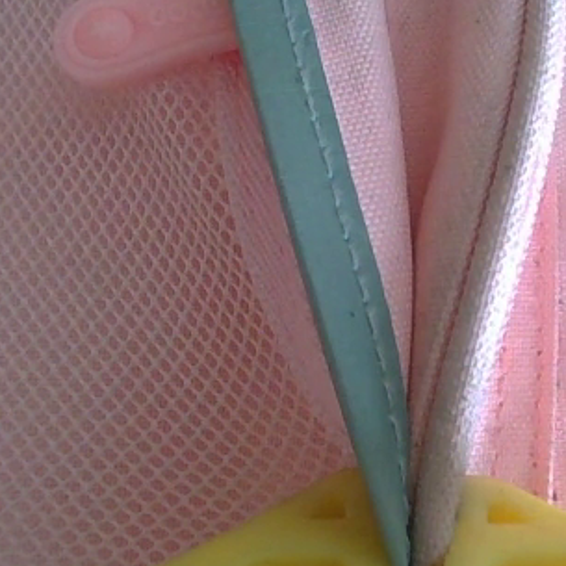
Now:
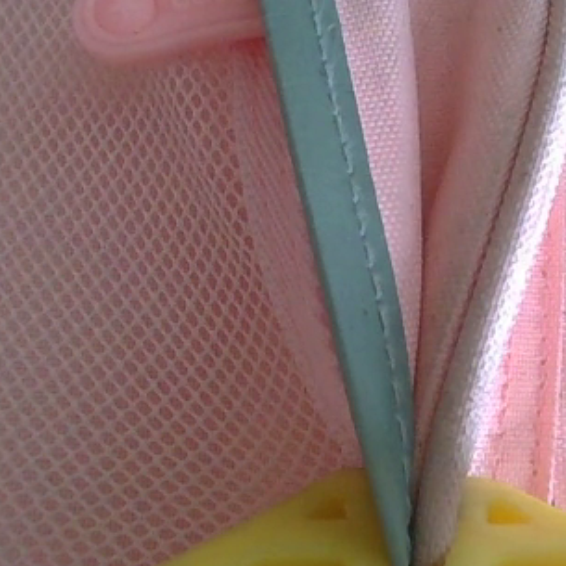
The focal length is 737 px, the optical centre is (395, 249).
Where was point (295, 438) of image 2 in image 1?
moved
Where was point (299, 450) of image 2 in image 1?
moved
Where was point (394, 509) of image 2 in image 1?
on the gripper
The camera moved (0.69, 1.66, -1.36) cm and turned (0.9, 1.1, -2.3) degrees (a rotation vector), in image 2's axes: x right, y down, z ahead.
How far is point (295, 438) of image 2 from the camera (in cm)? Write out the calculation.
In image 1: it moved, so can't triangulate
Depth by eye ≈ 10.6 cm
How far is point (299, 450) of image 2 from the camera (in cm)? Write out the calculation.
In image 1: it moved, so can't triangulate
Depth by eye ≈ 10.6 cm
